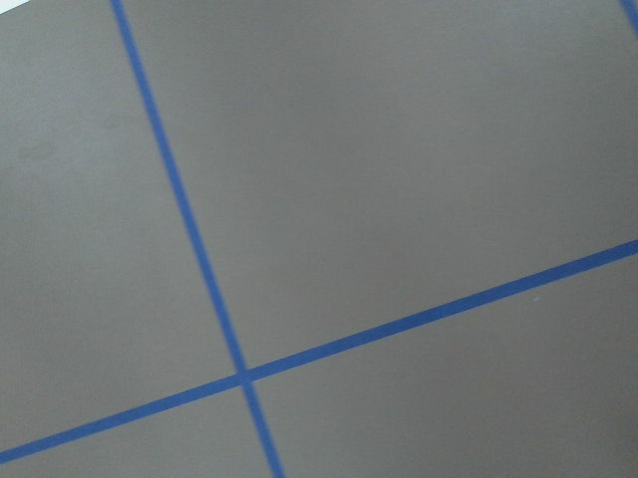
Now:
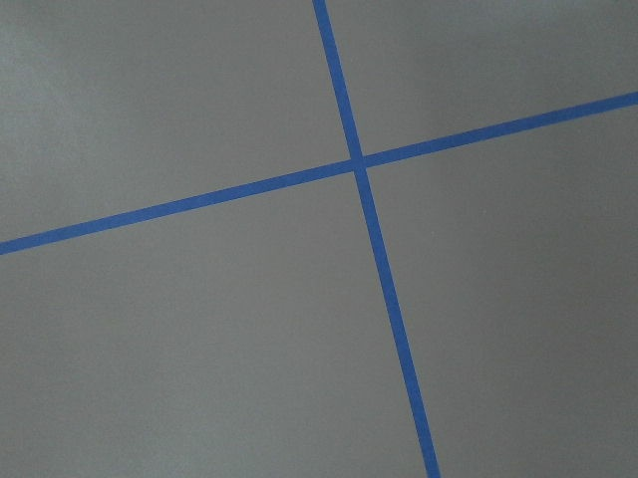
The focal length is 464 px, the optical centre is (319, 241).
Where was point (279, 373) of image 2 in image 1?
out of view
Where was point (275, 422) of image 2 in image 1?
out of view
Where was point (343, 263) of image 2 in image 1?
out of view
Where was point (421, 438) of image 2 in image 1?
out of view
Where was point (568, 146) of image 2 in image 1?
[429, 350]
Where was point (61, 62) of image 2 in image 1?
out of view
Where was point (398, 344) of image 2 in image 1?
out of view
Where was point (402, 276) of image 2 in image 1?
out of view
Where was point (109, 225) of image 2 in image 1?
[6, 456]
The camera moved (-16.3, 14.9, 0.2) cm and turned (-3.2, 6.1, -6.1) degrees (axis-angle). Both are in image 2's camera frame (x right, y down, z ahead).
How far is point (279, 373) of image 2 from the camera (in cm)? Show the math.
In image 1: out of view, so can't triangulate
Depth ≈ 37.6 cm
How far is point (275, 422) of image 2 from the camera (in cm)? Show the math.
In image 1: out of view, so can't triangulate
Depth ≈ 37.5 cm
